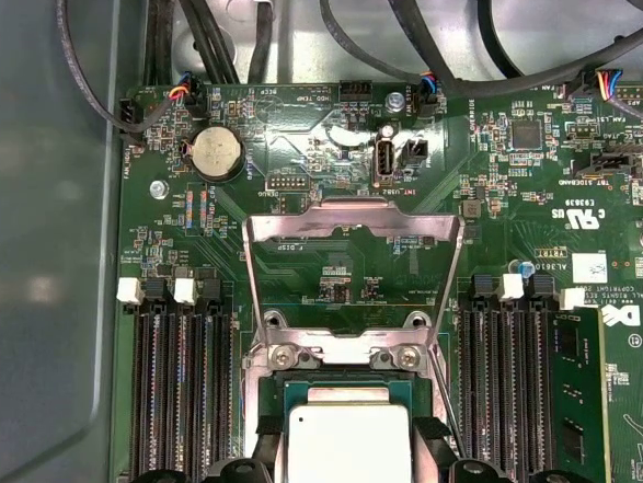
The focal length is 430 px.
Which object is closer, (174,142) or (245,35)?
(174,142)

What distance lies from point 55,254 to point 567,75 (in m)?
0.195

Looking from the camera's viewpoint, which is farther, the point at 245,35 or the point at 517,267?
the point at 245,35

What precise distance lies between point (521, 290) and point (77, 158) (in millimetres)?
161

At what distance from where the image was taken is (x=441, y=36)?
19.3cm

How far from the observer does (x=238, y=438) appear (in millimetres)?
162

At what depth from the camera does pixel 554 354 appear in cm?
15.7

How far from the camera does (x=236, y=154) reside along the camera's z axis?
0.168 m

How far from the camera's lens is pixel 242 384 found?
0.537 ft

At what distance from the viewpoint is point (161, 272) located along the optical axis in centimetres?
17.0

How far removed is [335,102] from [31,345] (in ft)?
0.447

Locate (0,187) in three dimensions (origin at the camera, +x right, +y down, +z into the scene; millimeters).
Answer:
(-86, -14, 114)

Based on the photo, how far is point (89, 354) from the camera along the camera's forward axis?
156mm

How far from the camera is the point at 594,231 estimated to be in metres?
0.168

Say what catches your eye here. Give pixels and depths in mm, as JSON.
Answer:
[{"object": "cpu", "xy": [349, 466], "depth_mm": 138}]

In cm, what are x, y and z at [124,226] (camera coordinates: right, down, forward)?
(-7.9, -0.6, 17.2)

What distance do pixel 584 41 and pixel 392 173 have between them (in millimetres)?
111
